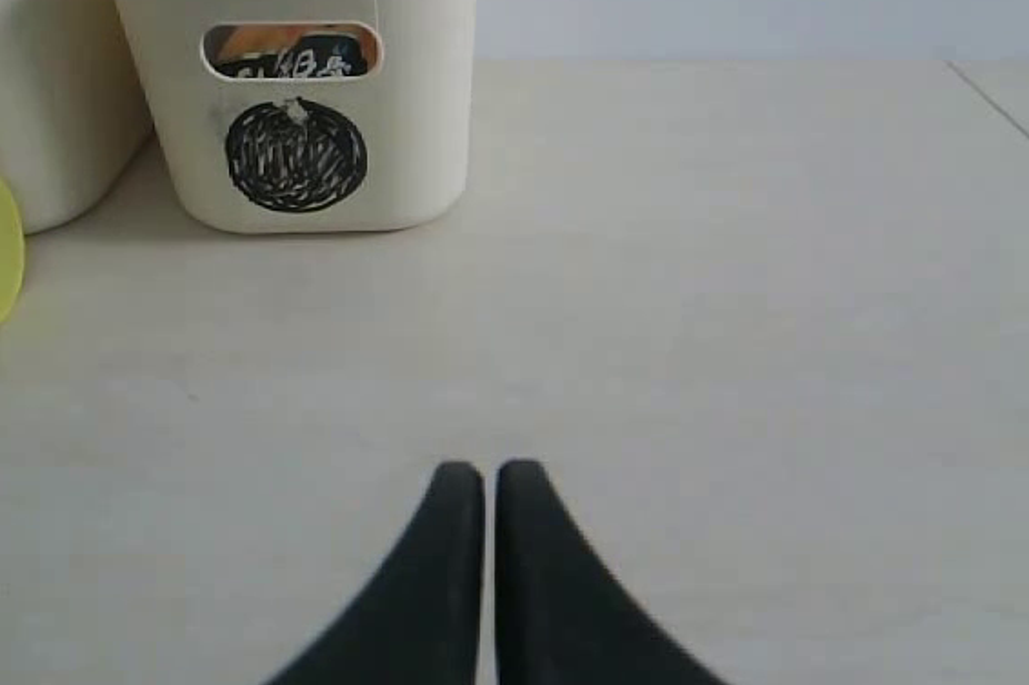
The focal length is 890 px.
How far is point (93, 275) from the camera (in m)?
0.447
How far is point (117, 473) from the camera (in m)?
0.343
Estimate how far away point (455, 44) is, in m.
0.429
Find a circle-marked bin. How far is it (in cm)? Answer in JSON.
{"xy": [346, 153], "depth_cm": 44.1}
